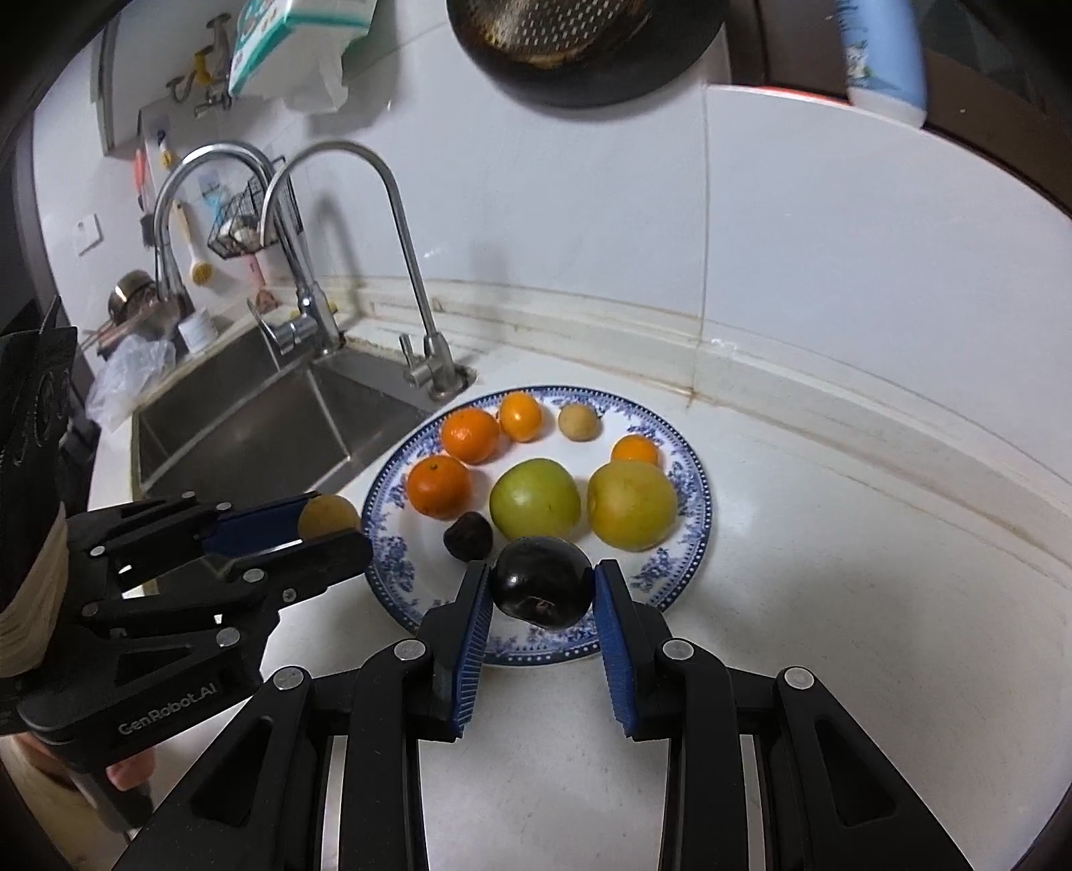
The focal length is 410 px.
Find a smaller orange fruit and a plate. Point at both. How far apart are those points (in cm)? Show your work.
Smaller orange fruit: pixel (437, 485), depth ≈ 23.9 cm
Plate: pixel (415, 575), depth ≈ 21.8 cm
Difference across the image ≈ 5.1 cm
Depth difference = 23.9 − 21.8 = 2.1 cm
Straight-line distance = √(difference across the image² + depth difference²) = √(5.1² + 2.1²) = 5.5 cm
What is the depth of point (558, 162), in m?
0.268
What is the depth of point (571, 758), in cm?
14.6
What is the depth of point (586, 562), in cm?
11.7
